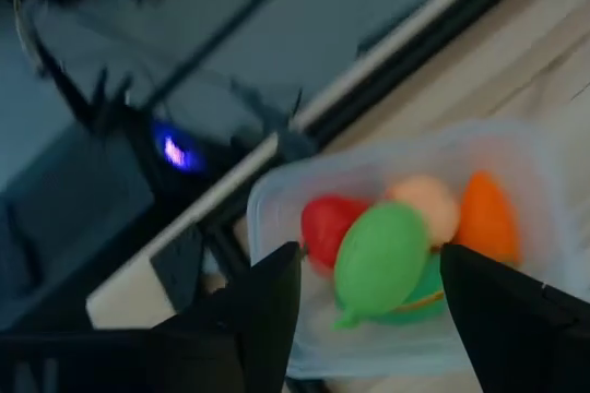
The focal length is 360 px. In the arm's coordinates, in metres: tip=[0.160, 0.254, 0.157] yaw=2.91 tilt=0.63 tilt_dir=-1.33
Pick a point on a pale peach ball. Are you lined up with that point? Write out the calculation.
Pale peach ball: at (427, 202)
Spot straight below the gripper: (415, 266)
Offset right in the image ≈ 0.007 m
Offset up in the image ≈ 0.041 m
Image right, in the arm's axes = (cos(yaw), sin(yaw)) = (cos(2.91), sin(2.91)) = (-0.973, 0.230)
Image up, in the arm's axes = (-sin(yaw), cos(yaw)) = (-0.230, -0.973)
Move = offset right × image right + offset up × image up = 0.007 × (-0.973, 0.230) + 0.041 × (-0.230, -0.973) = (-0.016, -0.038) m
Goal = tip + move = (0.160, 0.254) + (-0.016, -0.038) = (0.144, 0.216) m
Length of the move = √((-0.016)² + (-0.038)²) = 0.041 m
Lined up (within 0.02 m)? 0.041 ≥ 0.02, so no
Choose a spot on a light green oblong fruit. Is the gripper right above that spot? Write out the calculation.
Light green oblong fruit: at (379, 257)
Spot straight below the gripper: (415, 266)
Offset right in the image ≈ -0.019 m
Offset up in the image ≈ 0.005 m
Image right, in the arm's axes = (cos(yaw), sin(yaw)) = (cos(2.91), sin(2.91)) = (-0.973, 0.230)
Image up, in the arm's axes = (-sin(yaw), cos(yaw)) = (-0.230, -0.973)
Move = offset right × image right + offset up × image up = -0.019 × (-0.973, 0.230) + 0.005 × (-0.230, -0.973) = (0.017, -0.009) m
Goal = tip + move = (0.160, 0.254) + (0.017, -0.009) = (0.177, 0.245) m
Length of the move = √(0.017² + (-0.009)²) = 0.019 m
Lined up (within 0.02 m)? 0.019 < 0.02, so yes
